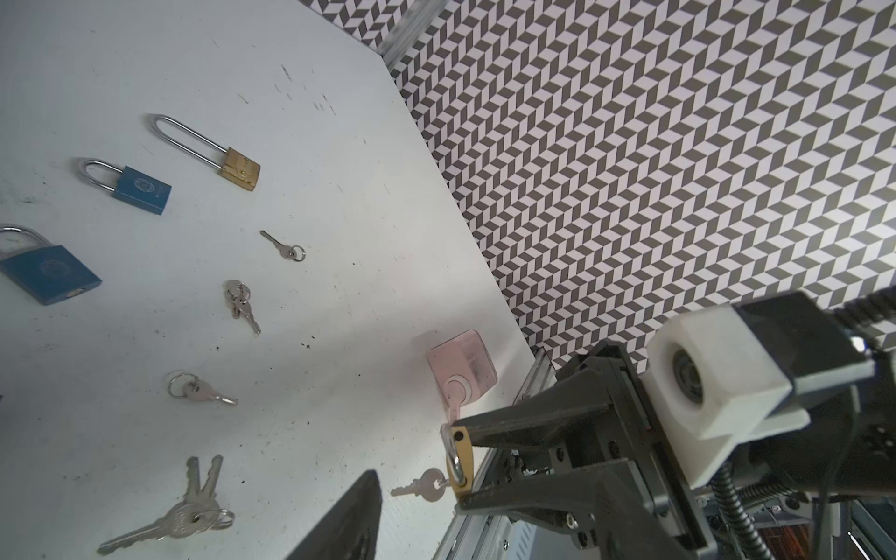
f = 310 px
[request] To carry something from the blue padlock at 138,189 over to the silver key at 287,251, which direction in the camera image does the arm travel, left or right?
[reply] right
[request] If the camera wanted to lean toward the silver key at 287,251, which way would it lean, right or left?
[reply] left
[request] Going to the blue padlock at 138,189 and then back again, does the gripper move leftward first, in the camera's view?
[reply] yes
